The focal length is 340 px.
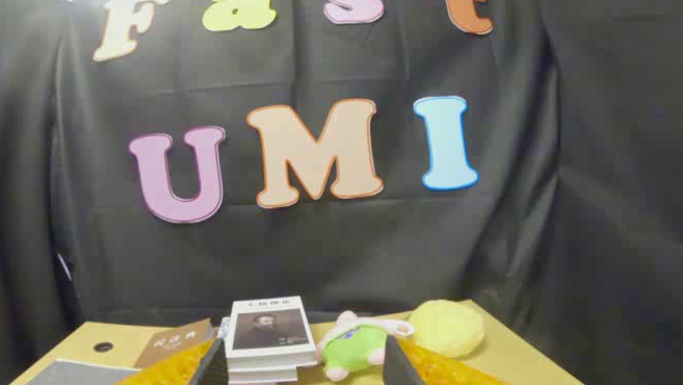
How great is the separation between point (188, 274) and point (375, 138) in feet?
2.483

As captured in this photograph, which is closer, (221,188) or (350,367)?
(350,367)

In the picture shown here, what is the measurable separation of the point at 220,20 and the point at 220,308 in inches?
43.52

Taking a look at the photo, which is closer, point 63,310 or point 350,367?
point 350,367

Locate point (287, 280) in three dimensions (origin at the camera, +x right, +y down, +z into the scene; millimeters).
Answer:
(-164, 310, 1007)

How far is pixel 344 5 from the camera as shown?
3.285 feet

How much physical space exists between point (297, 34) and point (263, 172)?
1.733ft

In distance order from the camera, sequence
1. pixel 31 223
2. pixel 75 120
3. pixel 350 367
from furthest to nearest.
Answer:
pixel 75 120, pixel 31 223, pixel 350 367

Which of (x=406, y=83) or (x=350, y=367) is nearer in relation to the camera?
(x=350, y=367)

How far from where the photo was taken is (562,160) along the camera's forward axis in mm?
910

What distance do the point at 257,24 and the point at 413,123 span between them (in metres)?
0.633

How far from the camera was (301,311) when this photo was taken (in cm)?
70.8

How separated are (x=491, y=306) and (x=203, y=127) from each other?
112.7 centimetres

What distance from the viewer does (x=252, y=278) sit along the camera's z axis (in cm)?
100.0

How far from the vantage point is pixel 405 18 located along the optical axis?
1001 millimetres

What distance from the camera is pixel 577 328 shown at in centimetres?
76.8

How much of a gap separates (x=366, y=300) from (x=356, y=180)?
1.377ft

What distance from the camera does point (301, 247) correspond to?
1008 mm

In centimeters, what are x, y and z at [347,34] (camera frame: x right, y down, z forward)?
(2.9, -58.8, 100.1)

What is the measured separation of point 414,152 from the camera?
1.012 metres

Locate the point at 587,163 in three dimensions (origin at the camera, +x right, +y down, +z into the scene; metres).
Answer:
(0.728, -0.108, 0.811)

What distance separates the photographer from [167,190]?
3.159 feet

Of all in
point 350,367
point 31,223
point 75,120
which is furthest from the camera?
point 75,120
